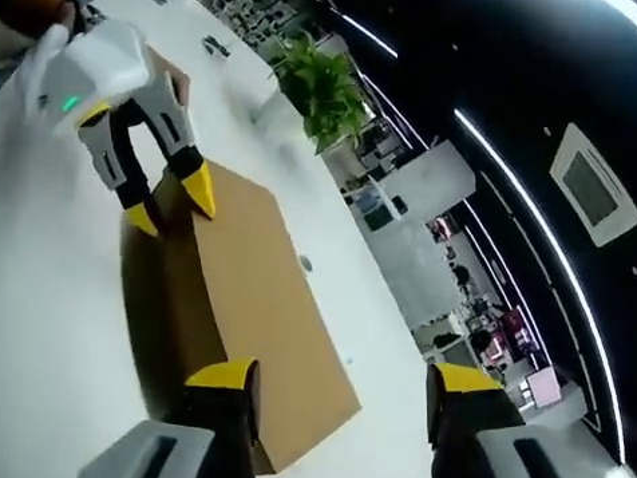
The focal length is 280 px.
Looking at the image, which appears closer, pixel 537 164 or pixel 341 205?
pixel 341 205

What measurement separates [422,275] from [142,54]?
1.17 m

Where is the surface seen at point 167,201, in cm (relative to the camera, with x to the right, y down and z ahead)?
(-14.5, -3.6, 24.0)

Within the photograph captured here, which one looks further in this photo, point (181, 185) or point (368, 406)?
point (368, 406)

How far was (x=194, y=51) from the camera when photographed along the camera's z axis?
682 millimetres

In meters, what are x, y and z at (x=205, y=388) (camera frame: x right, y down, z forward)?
(-0.039, 0.051, 0.080)

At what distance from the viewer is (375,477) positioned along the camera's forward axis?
327 millimetres

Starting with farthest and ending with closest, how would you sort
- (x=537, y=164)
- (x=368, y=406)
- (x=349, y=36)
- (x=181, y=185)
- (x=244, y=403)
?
(x=349, y=36)
(x=537, y=164)
(x=368, y=406)
(x=181, y=185)
(x=244, y=403)

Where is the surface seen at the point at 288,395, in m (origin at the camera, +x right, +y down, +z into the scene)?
(-0.024, 0.120, 0.191)

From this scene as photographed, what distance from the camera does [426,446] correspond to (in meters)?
0.53

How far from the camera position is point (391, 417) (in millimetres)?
491

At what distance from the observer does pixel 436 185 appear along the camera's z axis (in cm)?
482.6

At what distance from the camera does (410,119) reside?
490.9cm

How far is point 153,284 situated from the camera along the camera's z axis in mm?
248

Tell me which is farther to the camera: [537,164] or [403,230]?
[537,164]

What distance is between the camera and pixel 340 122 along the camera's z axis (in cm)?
72.8

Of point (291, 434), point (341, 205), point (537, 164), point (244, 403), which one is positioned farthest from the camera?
point (537, 164)

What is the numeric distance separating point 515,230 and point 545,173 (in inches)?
98.71

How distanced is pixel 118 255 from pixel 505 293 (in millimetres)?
6122

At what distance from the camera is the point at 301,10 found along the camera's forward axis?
4164mm

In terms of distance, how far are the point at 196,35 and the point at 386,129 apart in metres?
4.86

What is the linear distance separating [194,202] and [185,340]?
0.378 ft

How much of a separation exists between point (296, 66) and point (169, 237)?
60.7cm
